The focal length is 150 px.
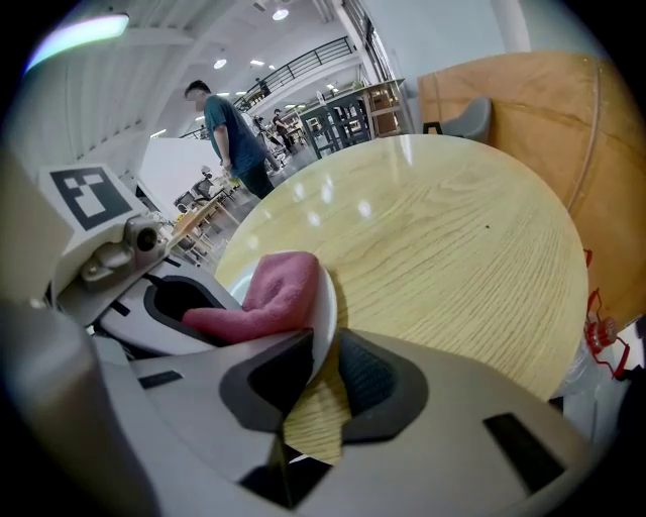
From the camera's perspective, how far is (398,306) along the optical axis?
0.331 feet

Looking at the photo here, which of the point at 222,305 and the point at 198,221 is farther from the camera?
the point at 198,221

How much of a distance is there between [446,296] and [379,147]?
384mm

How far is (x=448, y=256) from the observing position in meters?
0.10

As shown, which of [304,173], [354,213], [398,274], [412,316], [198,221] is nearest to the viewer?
[412,316]

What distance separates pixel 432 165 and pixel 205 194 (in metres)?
5.04

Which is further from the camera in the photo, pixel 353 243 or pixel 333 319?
pixel 353 243

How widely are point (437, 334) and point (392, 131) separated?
125.20 inches

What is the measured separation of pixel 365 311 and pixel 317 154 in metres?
2.56

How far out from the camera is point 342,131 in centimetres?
181.4

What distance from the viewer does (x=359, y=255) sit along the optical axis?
5.73 inches

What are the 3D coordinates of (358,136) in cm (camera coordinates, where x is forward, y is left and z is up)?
(191.0, -52.5, 174.1)

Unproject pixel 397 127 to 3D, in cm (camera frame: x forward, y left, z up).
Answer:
(216.0, -136.1, 232.2)

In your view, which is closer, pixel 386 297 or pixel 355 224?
pixel 386 297

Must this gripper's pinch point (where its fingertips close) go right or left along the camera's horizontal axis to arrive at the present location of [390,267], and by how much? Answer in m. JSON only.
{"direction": "right", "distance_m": 0.064}

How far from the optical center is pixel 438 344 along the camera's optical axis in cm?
7.3

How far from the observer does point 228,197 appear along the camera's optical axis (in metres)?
3.73

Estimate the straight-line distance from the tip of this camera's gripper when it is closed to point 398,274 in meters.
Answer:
0.08

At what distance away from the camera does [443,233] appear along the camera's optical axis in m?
0.12

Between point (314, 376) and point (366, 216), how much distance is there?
0.559ft

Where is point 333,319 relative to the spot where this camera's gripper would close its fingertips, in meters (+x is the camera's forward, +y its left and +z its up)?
(0.004, -0.014, 0.002)

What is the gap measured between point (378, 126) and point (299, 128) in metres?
3.34

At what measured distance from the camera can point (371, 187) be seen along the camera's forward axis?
0.21 m

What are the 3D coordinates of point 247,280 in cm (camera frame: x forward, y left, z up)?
(18.2, 9.9, -3.6)

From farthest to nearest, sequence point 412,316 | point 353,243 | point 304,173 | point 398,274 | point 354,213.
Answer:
point 304,173, point 354,213, point 353,243, point 398,274, point 412,316

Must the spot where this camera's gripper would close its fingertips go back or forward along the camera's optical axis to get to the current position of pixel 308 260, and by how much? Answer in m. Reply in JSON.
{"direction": "forward", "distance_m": 0.033}

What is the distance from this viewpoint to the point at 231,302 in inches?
4.80
